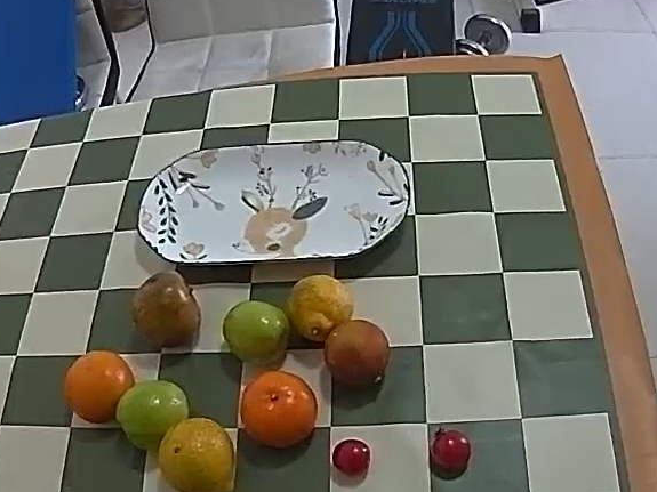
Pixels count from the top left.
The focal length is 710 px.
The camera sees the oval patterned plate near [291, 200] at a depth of 71.2 centimeters.
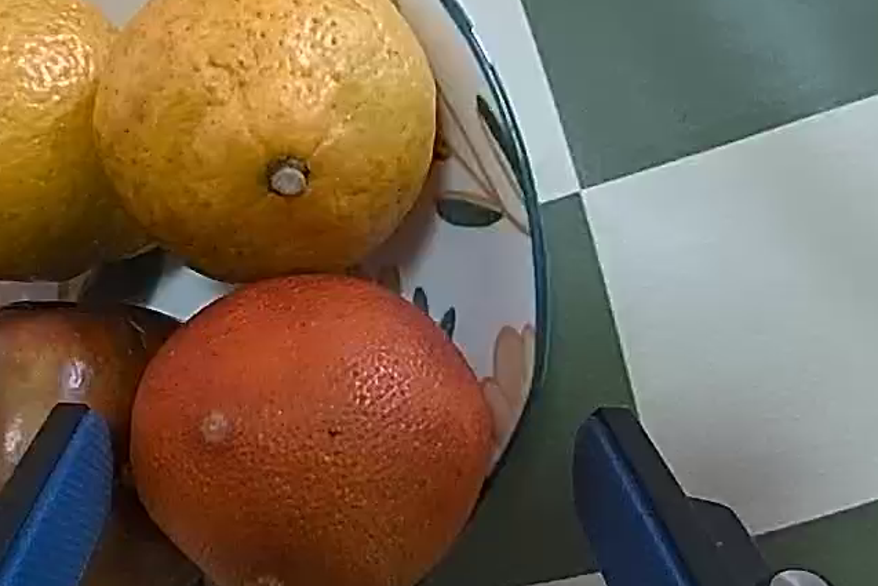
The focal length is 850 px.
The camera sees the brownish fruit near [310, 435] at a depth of 10.6 centimeters.
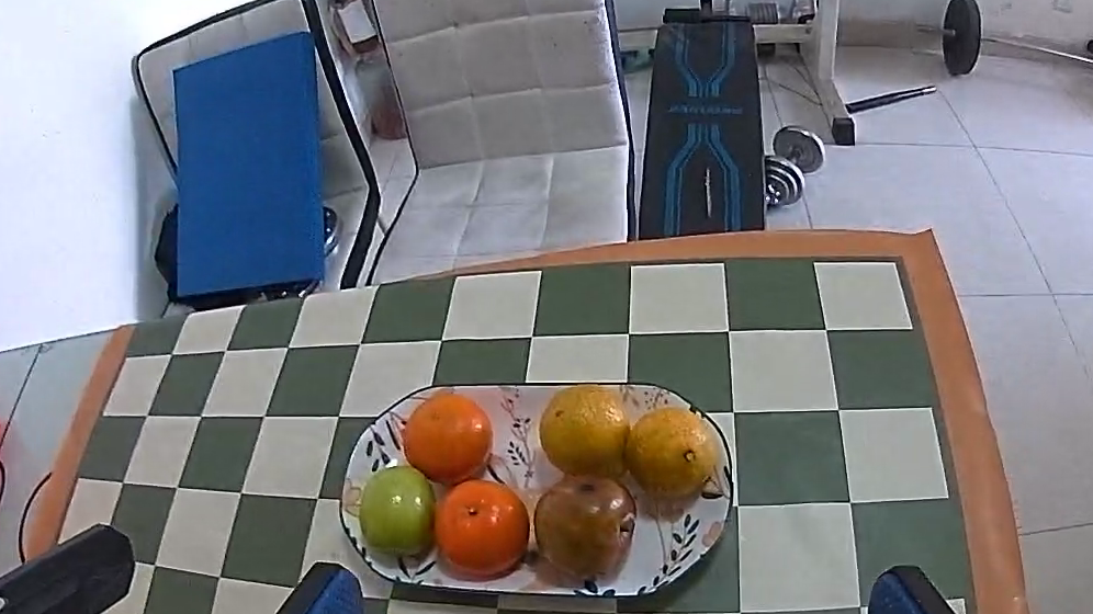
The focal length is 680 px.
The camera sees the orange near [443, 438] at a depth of 44.6 centimeters.
